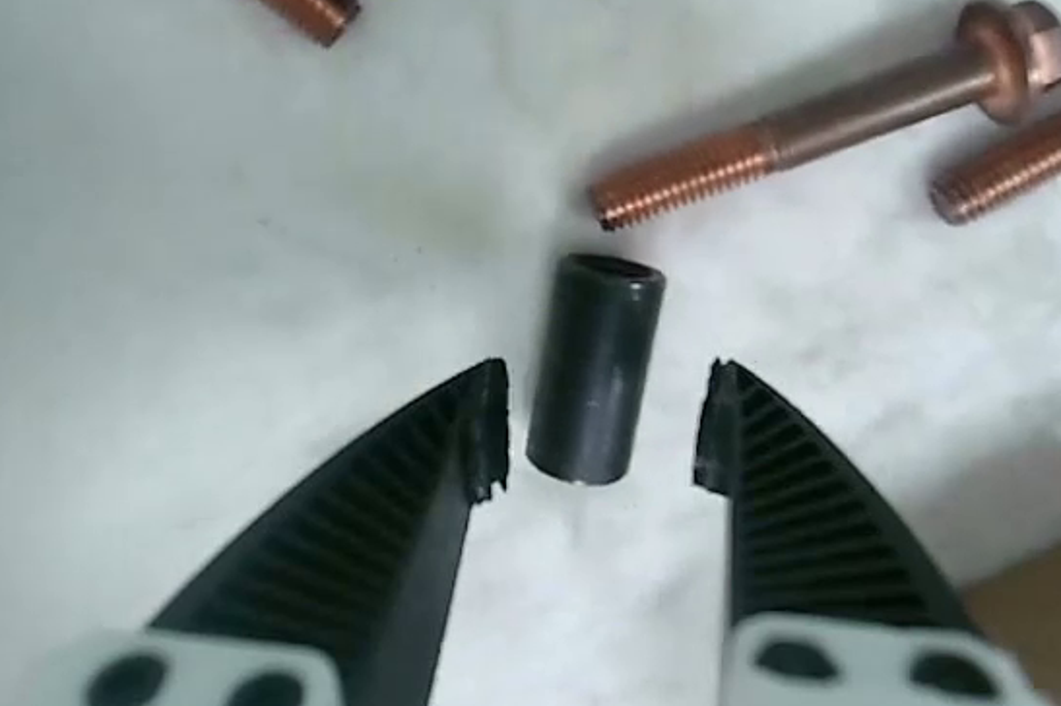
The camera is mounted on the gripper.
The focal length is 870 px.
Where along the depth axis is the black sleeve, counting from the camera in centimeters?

Around 13.9 centimetres

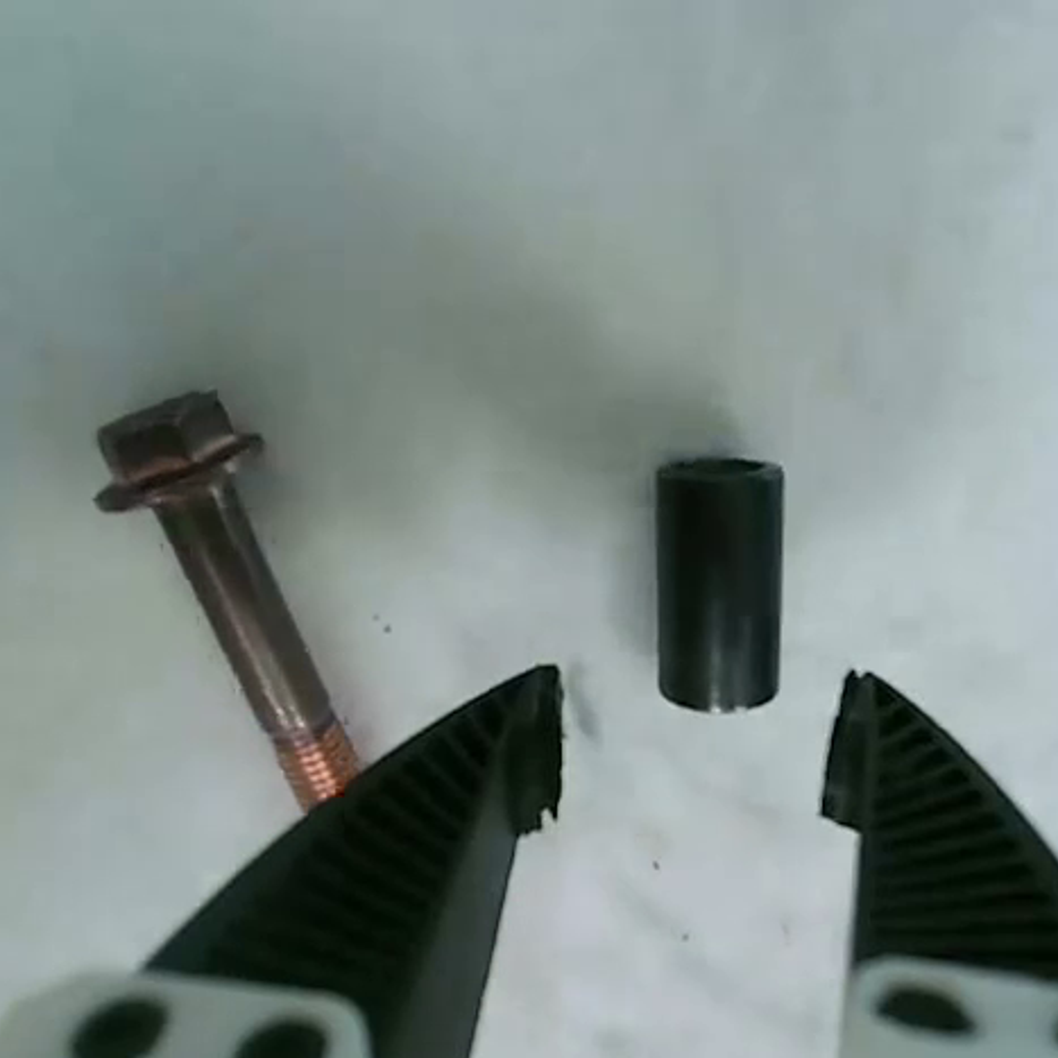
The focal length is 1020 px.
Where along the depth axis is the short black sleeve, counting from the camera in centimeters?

Around 13.5 centimetres

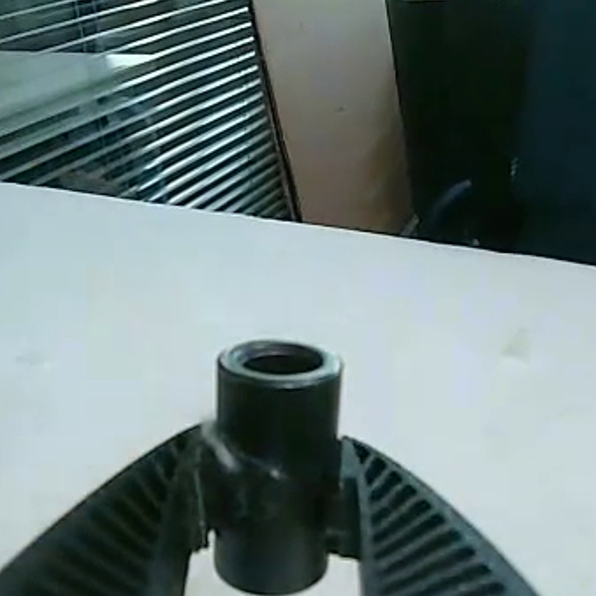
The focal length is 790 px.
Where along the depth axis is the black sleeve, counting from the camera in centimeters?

Around 12.3 centimetres

